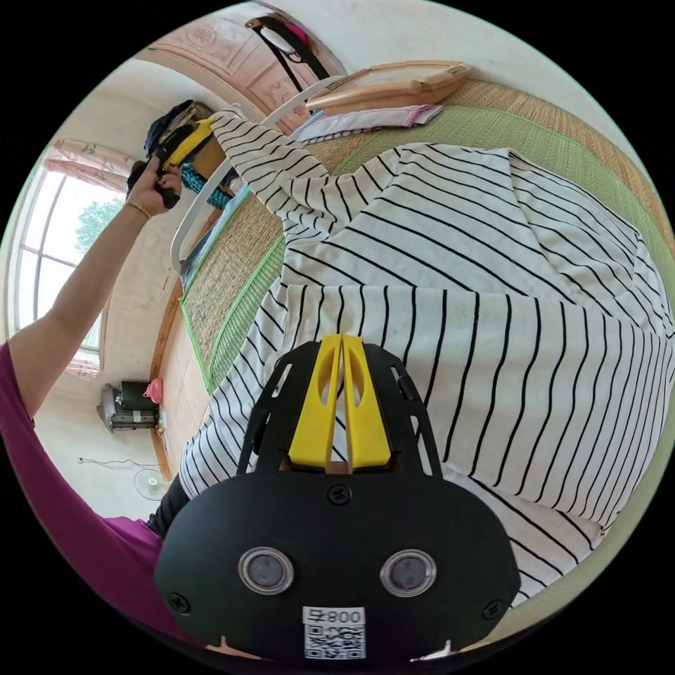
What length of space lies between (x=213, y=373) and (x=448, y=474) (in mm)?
387

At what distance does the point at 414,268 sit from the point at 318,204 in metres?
0.177

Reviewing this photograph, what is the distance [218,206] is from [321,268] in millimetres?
2409

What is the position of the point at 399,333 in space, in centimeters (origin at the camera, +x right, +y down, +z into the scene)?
(5.3, -0.8, 17.1)

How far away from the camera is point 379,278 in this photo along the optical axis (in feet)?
0.634

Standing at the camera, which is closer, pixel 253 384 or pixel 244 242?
pixel 253 384

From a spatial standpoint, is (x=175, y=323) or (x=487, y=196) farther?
(x=175, y=323)

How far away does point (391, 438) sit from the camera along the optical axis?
0.064 metres

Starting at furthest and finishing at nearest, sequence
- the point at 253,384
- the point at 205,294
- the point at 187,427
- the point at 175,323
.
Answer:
1. the point at 175,323
2. the point at 187,427
3. the point at 205,294
4. the point at 253,384

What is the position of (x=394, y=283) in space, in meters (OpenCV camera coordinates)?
(0.054, -0.058, 0.185)

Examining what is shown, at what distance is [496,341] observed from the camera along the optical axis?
12.8 cm

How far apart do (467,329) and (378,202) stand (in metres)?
0.182

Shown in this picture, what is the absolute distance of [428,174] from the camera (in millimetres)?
183

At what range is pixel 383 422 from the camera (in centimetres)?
7.0

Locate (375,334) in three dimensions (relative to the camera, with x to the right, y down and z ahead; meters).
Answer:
(0.033, -0.007, 0.183)

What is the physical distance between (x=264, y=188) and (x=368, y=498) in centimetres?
40.2

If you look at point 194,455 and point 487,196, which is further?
point 194,455

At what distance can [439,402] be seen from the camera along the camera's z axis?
14.9 cm

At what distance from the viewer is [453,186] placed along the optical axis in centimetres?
16.9

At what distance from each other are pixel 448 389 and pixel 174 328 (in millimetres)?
3258

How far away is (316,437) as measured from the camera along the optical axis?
0.212 ft

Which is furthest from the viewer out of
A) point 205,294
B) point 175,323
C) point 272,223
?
point 175,323

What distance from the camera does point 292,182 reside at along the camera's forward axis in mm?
256
